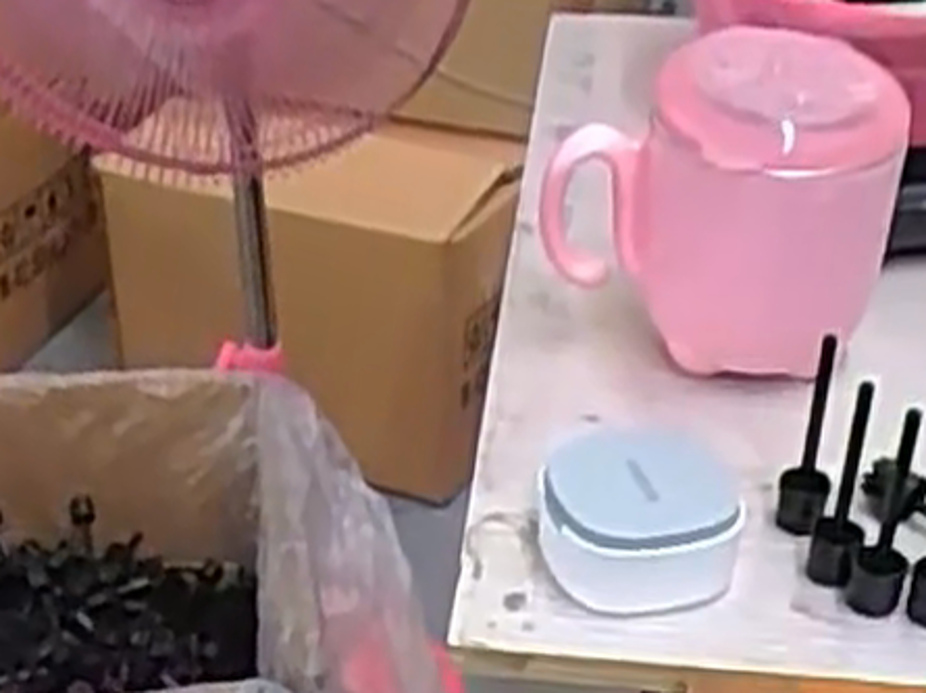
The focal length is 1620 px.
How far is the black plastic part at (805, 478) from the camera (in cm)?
46.7
